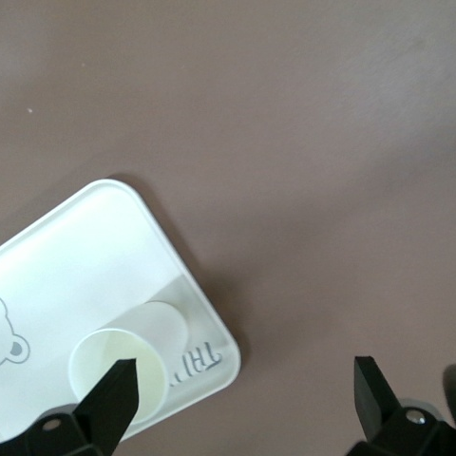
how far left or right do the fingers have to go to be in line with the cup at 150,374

left 7.3 centimeters

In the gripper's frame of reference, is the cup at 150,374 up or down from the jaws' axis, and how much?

down 5.3 centimeters

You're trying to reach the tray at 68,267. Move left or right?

left

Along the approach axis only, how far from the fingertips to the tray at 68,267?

17.8 centimeters

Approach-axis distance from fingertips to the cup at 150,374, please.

8.9 centimeters

